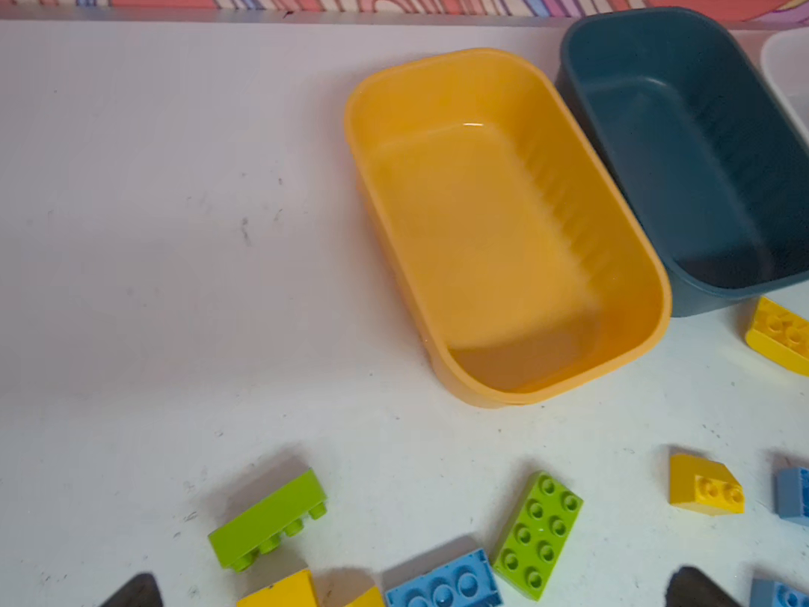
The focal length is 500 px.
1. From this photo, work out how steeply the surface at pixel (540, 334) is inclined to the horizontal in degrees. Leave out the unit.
0
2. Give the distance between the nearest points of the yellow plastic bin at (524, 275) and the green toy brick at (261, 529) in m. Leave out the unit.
0.088
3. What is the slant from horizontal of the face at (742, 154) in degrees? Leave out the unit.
80
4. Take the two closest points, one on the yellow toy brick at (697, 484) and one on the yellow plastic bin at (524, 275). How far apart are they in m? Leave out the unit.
0.067
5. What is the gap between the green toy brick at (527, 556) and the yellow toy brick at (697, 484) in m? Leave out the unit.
0.069
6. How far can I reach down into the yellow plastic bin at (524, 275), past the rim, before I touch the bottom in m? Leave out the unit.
0.062
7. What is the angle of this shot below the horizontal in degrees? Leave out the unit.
65
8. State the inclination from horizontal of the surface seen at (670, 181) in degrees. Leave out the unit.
1
